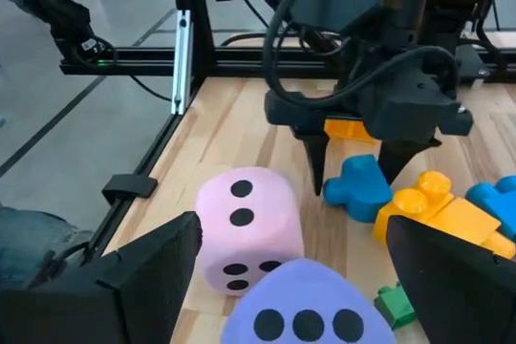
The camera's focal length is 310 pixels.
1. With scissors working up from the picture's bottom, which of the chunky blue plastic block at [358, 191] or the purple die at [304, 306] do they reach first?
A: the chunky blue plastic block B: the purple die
B
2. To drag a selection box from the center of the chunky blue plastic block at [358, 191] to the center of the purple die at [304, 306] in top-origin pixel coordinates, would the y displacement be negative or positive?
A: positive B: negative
A
